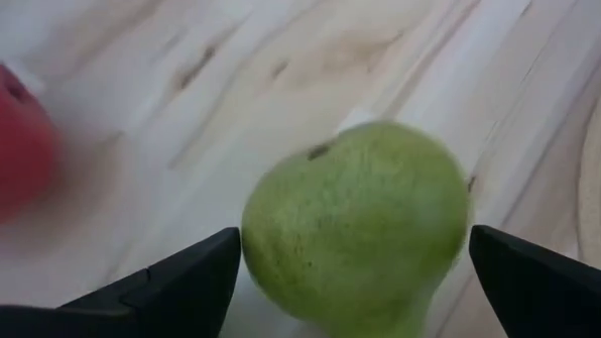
Distance from the claw tips to the green pear located at (355, 237) is estimated at 13 mm.
